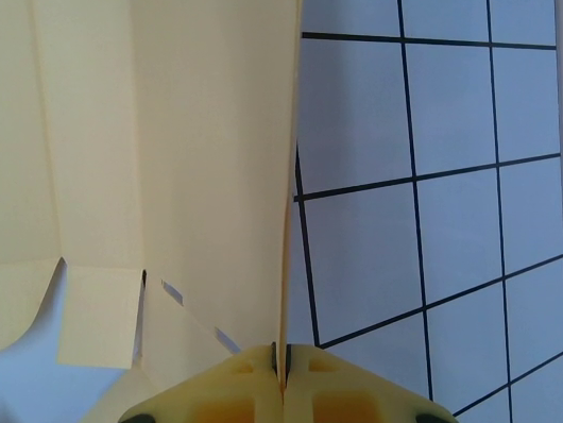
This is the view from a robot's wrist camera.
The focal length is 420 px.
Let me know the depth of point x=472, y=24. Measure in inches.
It's about 13.3 in away.
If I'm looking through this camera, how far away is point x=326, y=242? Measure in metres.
I'd estimate 0.275 m.
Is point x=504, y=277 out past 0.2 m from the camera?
yes
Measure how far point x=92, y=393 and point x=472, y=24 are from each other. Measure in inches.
Roughly 14.5 in.
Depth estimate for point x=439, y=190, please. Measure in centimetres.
Close to 32.6 cm.
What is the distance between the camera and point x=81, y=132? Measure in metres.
I'd estimate 0.195 m.
